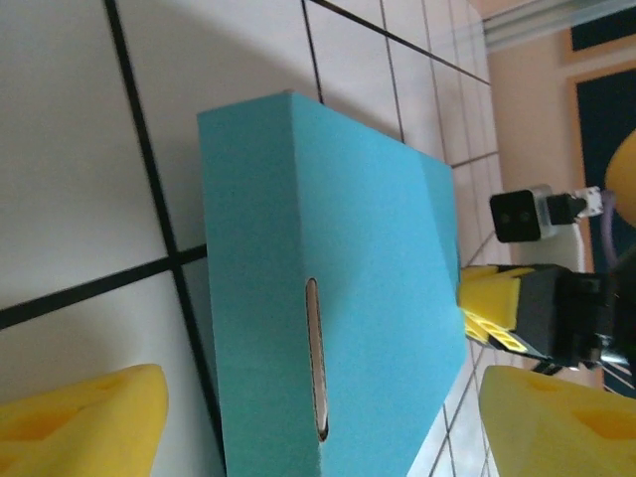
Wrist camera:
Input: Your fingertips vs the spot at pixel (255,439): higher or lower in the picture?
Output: Higher.
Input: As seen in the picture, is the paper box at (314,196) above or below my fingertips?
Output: Above.
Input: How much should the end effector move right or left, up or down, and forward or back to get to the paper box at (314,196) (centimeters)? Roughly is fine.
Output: Left: 0 centimetres, then up: 4 centimetres, then forward: 3 centimetres.
